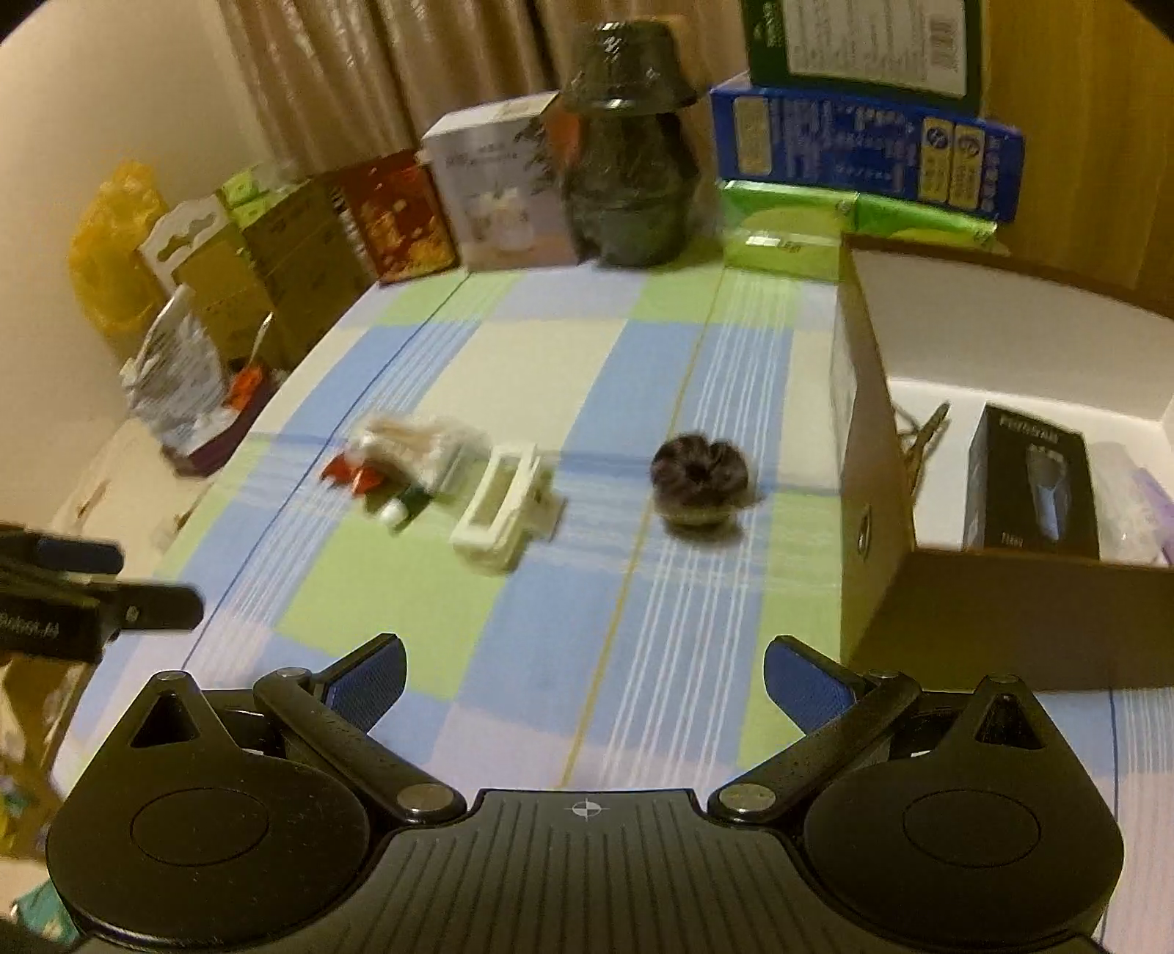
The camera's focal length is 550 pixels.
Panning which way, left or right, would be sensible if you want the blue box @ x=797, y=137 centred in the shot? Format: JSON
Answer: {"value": "right"}
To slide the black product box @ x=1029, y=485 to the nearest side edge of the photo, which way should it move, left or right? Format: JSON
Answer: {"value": "right"}
